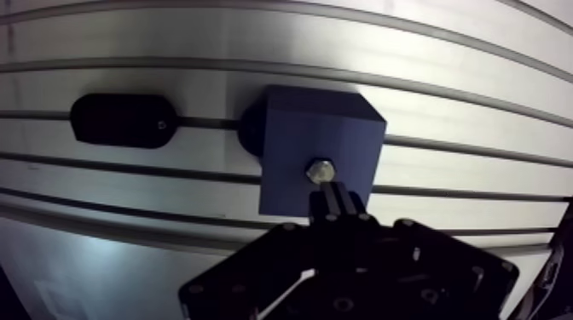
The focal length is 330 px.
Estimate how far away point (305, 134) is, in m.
0.20
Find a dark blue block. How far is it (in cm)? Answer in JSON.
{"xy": [325, 123], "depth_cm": 19.4}
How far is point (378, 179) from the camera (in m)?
0.29
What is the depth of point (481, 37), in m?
0.23
